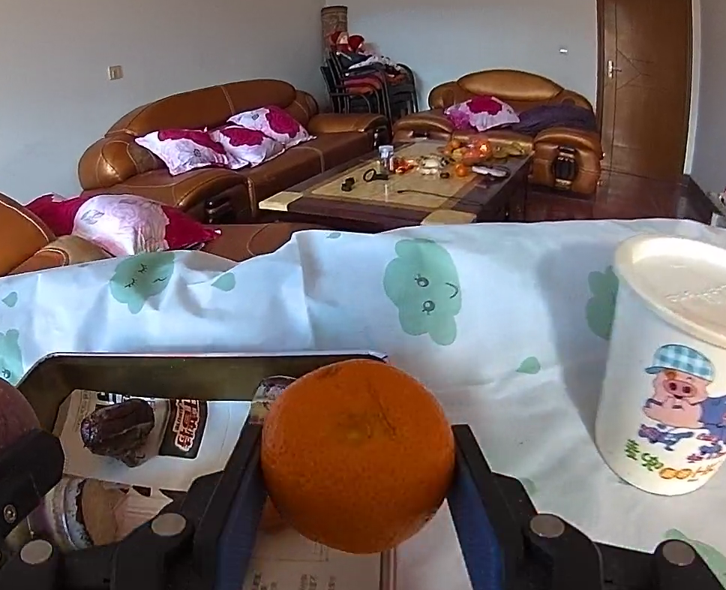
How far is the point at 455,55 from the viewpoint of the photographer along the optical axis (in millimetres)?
3796

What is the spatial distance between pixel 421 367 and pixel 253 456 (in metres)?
0.164

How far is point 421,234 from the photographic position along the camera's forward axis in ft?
0.919

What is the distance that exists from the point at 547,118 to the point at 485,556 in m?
3.589

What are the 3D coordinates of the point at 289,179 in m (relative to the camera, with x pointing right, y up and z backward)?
(-0.411, 0.651, -2.508)

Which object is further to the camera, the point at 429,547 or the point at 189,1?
the point at 189,1

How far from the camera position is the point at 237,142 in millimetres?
2510

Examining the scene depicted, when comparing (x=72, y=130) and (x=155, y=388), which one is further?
(x=72, y=130)

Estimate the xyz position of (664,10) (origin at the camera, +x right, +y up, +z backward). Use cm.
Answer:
(264.5, 253.0, -282.2)

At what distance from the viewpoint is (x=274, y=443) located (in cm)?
9.8

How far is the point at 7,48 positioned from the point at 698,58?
5.044 meters

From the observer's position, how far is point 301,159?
2.640 metres

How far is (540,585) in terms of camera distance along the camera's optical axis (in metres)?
0.060

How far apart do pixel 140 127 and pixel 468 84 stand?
2625mm

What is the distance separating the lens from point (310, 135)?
3139 millimetres

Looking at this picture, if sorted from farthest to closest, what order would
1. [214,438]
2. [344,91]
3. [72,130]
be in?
[344,91] → [72,130] → [214,438]

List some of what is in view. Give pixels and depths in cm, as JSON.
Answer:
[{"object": "large orange", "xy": [358, 456], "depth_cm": 9.3}, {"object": "cloth", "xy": [499, 289], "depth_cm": 26.0}, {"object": "tray", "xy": [199, 364], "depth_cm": 21.8}, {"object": "white lidded mug", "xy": [701, 371], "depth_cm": 13.3}]

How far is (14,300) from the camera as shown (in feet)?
0.848
